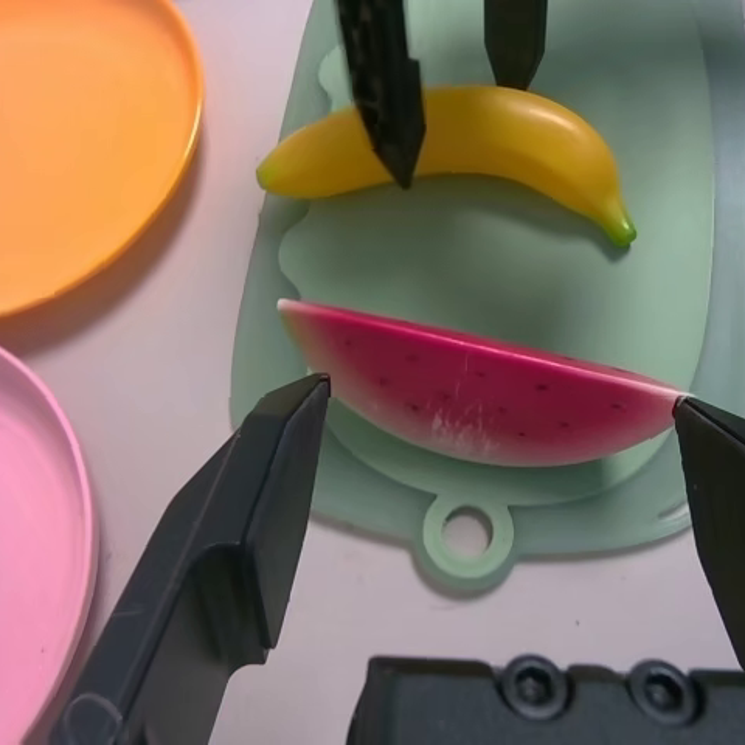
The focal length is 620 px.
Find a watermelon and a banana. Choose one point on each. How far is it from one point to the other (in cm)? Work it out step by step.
Watermelon: at (467, 396), depth ≈ 18.8 cm
Banana: at (488, 131), depth ≈ 24.2 cm
Gap across the image ≈ 10.4 cm
Depth gap = 24.2 - 18.8 = 5.4 cm
Distance = √(gap across the image² + depth gap²) = √(10.4² + 5.4²) = 11.7 cm
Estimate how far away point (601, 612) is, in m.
0.210
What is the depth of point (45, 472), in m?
0.235
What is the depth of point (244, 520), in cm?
8.2
